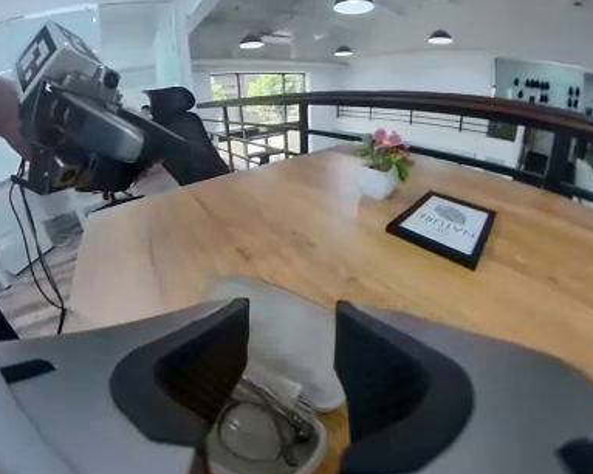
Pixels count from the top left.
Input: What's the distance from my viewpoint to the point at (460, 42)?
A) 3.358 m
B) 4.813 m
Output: A) 3.358 m
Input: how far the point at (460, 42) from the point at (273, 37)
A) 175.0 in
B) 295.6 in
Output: A) 175.0 in
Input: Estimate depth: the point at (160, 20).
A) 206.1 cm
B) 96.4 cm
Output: A) 206.1 cm
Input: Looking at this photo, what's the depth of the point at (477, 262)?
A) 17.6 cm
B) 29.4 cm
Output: B) 29.4 cm
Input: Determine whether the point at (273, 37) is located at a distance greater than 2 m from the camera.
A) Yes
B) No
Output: A) Yes
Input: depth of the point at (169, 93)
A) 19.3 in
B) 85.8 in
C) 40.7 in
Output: C) 40.7 in
